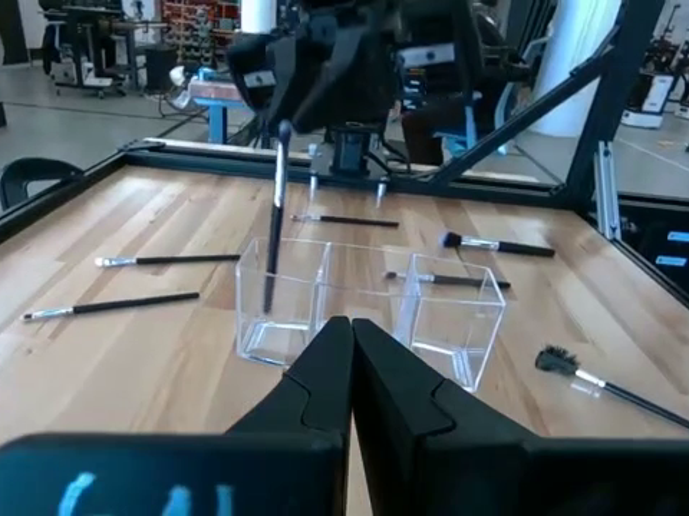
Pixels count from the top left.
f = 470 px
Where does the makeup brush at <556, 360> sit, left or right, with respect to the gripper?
Right.
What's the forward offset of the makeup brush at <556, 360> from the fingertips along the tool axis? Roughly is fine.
9 in.
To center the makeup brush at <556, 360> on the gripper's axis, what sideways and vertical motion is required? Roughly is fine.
Right by 7 in / down by 6 in.
